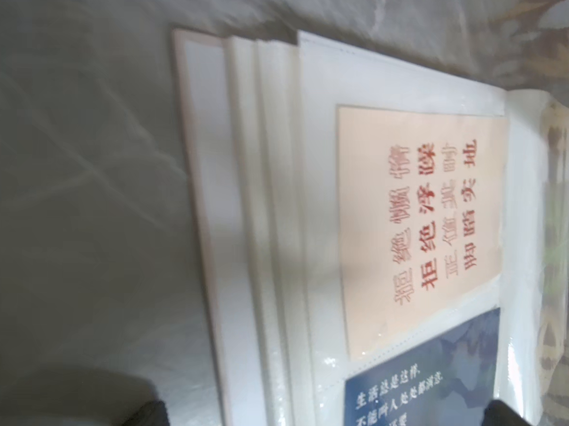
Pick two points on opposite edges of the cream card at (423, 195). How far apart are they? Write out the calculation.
True span ≈ 10.1 cm
Edges: (423, 114), (423, 320)
Span in the image = 320 − 114 = 206 px
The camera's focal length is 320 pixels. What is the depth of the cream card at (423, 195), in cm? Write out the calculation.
Depth = focal length × true span / span in the image = 320 × 10.1 / 206 = 15.7 cm
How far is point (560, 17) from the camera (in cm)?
29.9
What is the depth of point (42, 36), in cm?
7.6
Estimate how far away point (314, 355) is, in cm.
13.6
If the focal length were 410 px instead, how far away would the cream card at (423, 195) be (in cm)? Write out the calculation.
Depth = focal length × true span / span in the image = 410 × 10.1 / 206 = 20.1 cm
